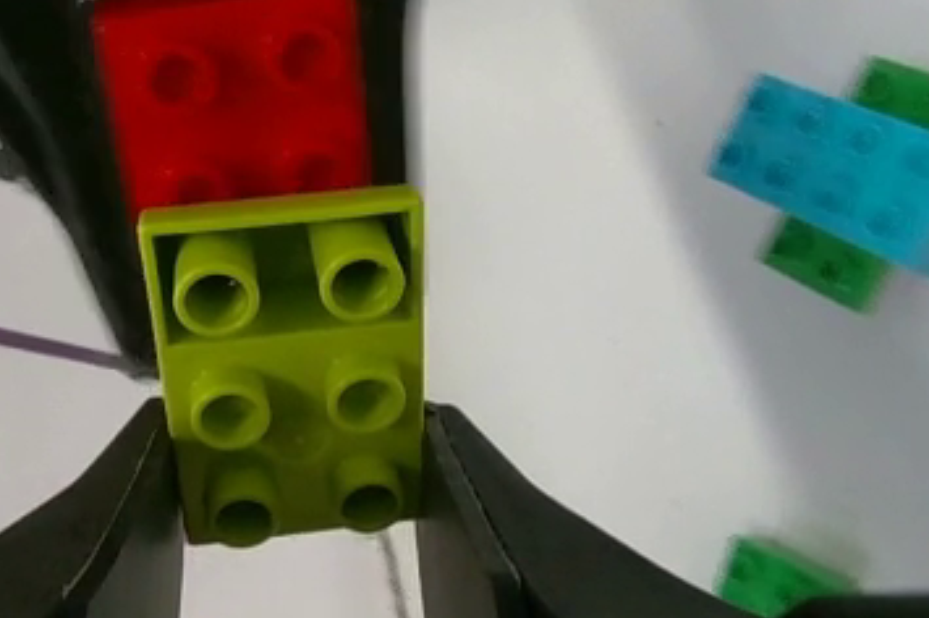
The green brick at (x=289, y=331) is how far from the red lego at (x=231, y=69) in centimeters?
3.5 cm
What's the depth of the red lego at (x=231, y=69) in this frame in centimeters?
13.1 cm
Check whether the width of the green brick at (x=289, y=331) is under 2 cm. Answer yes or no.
No
